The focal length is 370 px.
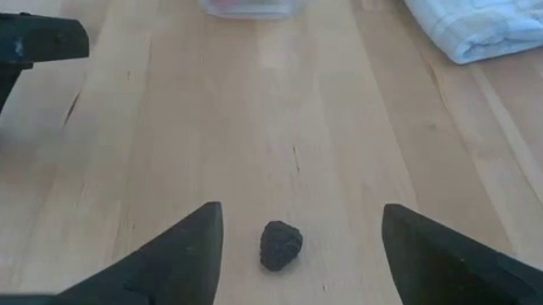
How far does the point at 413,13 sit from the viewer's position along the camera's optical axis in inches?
13.64

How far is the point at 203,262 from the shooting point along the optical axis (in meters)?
0.089

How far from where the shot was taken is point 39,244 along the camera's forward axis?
21.4 centimetres

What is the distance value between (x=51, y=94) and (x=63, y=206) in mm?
107

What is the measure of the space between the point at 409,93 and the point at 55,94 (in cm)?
27.7

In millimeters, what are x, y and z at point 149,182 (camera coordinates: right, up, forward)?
(-80, -20, 243)

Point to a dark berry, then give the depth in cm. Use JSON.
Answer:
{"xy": [281, 246], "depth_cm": 20.6}

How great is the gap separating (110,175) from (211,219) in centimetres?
17.4

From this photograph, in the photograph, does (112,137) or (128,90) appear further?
(128,90)

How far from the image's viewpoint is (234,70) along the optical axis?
312mm

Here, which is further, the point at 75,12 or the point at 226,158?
the point at 75,12

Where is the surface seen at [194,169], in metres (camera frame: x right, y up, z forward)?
(-0.052, -0.012, 0.250)

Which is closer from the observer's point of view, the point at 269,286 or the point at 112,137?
the point at 269,286

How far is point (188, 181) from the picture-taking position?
0.802 ft

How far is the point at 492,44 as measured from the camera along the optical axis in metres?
0.313

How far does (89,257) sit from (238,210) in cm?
9.0

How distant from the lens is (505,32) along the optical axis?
1.002 feet

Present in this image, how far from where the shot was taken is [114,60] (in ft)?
1.040
